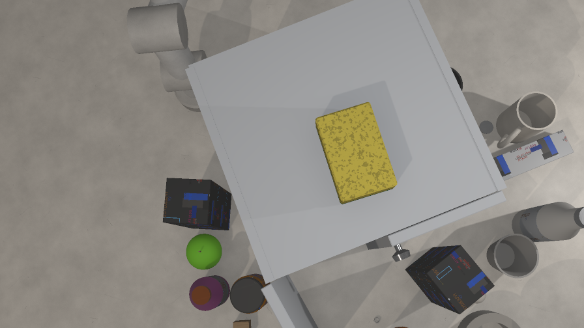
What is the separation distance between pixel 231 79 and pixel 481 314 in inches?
22.95

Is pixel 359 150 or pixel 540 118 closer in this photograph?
pixel 359 150

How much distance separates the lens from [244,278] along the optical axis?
884 mm

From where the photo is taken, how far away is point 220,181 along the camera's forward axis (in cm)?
103.6

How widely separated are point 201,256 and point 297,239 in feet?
1.121

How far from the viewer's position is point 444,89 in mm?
686

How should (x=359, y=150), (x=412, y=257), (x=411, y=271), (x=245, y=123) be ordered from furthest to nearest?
(x=412, y=257)
(x=411, y=271)
(x=245, y=123)
(x=359, y=150)

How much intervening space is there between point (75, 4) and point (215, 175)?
0.456 meters

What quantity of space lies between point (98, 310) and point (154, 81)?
44.5cm

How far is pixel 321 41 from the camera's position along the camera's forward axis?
705 mm

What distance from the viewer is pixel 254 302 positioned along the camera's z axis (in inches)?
34.52

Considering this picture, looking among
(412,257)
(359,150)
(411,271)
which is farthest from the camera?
(412,257)

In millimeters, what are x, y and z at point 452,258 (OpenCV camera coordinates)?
(230, 136, 789)

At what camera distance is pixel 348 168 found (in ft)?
2.101

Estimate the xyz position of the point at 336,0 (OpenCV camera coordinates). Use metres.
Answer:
(0.088, -0.322, 1.083)

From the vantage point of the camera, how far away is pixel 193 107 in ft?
3.377

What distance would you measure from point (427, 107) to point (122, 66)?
653mm

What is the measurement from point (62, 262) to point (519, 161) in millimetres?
853

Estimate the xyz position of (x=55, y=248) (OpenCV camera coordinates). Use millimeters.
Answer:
(-443, 159, 1032)

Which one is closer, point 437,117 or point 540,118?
point 437,117

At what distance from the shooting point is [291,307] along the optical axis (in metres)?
0.728

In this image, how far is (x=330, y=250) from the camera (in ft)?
2.169

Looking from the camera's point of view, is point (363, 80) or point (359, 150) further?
point (363, 80)
